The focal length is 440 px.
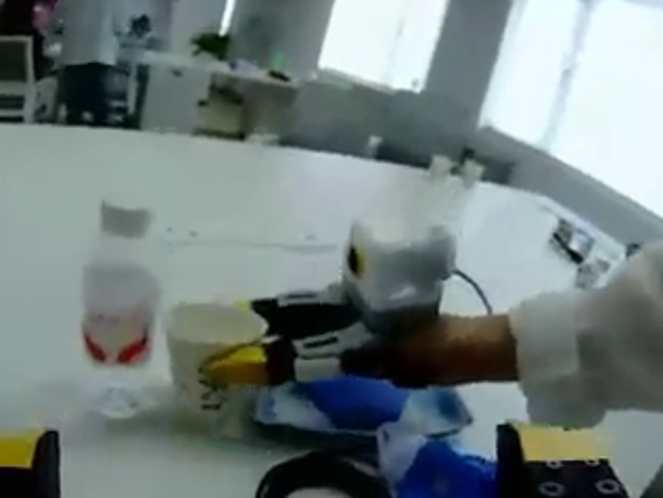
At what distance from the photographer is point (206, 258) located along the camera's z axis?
566mm

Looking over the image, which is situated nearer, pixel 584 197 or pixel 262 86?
pixel 584 197

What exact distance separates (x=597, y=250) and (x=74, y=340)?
5.065 feet

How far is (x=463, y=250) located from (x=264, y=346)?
0.683 meters

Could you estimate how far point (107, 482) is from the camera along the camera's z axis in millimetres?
247

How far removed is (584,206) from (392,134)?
1.230 m

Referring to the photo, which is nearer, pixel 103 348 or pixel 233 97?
pixel 103 348

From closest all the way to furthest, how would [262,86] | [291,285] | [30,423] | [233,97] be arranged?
1. [30,423]
2. [291,285]
3. [262,86]
4. [233,97]

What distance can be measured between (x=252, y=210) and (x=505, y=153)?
2.436 metres

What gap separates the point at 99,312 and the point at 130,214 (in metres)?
0.068

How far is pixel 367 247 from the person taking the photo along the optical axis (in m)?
0.318

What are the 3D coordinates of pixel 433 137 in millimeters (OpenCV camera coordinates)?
(642, -676, 2621)

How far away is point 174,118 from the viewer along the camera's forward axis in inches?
119.30

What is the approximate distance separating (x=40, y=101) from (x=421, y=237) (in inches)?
109.78

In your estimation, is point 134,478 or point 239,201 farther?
point 239,201

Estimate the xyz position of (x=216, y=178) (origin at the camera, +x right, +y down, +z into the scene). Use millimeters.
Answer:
(-228, -141, 859)

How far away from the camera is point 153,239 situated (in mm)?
566

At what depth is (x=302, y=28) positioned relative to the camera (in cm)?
470.8

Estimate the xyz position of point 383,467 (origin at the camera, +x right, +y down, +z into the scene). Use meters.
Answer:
(0.044, 0.163, 0.304)

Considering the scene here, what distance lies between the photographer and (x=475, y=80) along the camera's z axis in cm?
291.8

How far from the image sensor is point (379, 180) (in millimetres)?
1209

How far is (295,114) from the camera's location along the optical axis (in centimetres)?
237.0

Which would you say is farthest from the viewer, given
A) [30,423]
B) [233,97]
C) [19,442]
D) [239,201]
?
[233,97]
